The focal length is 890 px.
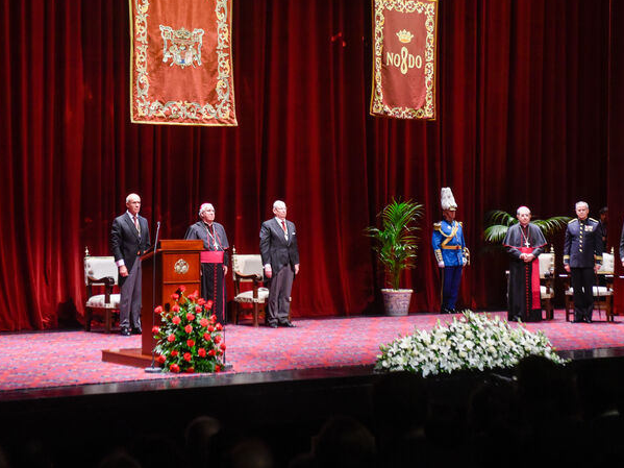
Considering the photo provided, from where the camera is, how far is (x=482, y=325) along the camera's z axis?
4.76 metres

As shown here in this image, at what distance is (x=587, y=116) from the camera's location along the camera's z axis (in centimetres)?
1339

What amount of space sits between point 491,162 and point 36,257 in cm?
641

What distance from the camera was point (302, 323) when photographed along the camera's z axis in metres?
10.5

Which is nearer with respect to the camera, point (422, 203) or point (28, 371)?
point (28, 371)

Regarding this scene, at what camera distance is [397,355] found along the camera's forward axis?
4.43m

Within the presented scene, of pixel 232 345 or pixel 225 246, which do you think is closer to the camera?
pixel 232 345

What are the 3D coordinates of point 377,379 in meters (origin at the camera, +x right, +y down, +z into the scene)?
(0.20, 0.44, 2.72)

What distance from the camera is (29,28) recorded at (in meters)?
9.57

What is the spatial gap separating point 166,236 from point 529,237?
436 cm

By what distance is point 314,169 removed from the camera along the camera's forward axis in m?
11.3

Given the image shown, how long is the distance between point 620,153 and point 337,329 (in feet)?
17.5

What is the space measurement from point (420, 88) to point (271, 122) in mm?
1999

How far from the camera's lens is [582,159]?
13.4 m

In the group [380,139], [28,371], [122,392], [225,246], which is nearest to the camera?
[122,392]

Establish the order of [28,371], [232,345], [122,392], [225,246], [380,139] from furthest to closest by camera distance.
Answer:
[380,139] → [225,246] → [232,345] → [28,371] → [122,392]

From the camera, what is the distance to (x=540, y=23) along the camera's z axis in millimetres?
12906

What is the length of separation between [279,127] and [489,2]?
12.2ft

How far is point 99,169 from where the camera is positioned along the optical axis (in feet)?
32.6

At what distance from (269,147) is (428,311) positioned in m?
3.19

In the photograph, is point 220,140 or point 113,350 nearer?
point 113,350

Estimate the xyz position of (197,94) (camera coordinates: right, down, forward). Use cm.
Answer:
(-128, -156, 992)

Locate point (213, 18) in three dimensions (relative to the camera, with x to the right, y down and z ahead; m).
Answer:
(-1.12, -2.44, 10.03)
